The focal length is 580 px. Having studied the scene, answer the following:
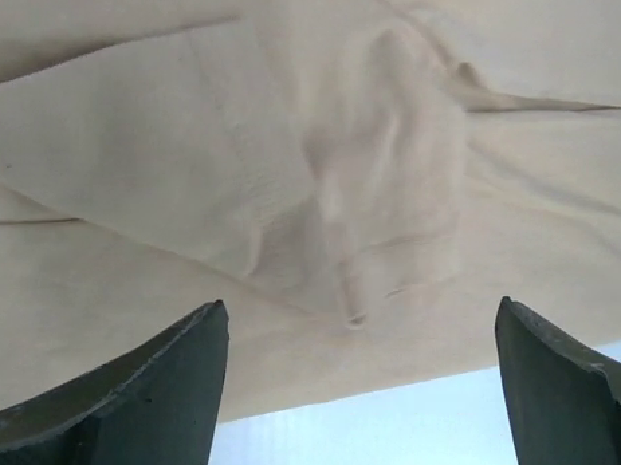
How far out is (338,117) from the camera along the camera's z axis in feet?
0.74

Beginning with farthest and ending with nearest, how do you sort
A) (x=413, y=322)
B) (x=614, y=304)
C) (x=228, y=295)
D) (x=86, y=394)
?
(x=614, y=304)
(x=413, y=322)
(x=228, y=295)
(x=86, y=394)

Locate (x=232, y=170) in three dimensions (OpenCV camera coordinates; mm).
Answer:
(-27, -22, 212)

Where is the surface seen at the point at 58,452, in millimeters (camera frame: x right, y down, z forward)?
(-29, 25, 70)

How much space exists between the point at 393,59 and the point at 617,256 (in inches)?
6.69

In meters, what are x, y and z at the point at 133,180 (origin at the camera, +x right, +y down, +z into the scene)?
(-0.058, -0.017, 0.200)

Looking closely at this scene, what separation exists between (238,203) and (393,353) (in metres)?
0.10

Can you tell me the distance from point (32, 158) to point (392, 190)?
13.0 cm

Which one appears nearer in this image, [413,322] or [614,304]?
[413,322]

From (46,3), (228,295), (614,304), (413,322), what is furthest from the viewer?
(614,304)

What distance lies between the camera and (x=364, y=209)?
0.771 ft

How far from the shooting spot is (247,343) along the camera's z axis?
22.4 cm

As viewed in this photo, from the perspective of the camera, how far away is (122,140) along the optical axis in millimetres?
197

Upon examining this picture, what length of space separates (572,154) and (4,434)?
0.27 m

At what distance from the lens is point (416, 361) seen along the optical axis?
0.841 feet

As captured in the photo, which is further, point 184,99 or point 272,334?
point 272,334

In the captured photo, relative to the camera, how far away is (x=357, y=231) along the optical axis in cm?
23.5

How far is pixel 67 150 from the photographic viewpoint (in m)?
0.19

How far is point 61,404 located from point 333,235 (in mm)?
154

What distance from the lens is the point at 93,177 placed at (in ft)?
0.64

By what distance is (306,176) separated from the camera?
224mm

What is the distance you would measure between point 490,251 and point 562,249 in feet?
0.15
